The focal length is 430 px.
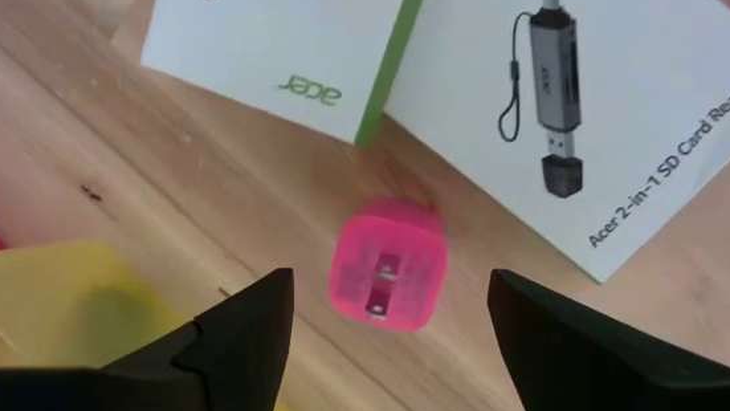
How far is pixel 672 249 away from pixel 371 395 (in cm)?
12.9

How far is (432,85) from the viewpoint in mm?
139

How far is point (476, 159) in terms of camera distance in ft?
0.464

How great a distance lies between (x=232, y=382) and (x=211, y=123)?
0.126 meters

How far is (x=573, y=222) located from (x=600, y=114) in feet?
0.113

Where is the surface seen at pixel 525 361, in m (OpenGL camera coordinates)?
(0.033, -0.032, -0.088)

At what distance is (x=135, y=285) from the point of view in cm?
18.4

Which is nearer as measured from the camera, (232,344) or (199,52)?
(232,344)

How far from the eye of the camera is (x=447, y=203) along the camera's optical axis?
0.533 feet

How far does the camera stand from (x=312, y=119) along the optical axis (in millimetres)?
129

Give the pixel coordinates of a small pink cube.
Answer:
(386, 267)

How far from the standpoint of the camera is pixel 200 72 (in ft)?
0.455

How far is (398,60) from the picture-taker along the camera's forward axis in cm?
13.4

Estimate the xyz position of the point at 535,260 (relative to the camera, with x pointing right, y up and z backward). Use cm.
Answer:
(6.4, -2.1, -16.2)

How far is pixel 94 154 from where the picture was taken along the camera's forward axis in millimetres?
181

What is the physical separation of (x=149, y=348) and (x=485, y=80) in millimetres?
118

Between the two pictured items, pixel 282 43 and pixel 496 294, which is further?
pixel 282 43

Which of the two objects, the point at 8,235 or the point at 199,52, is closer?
the point at 199,52
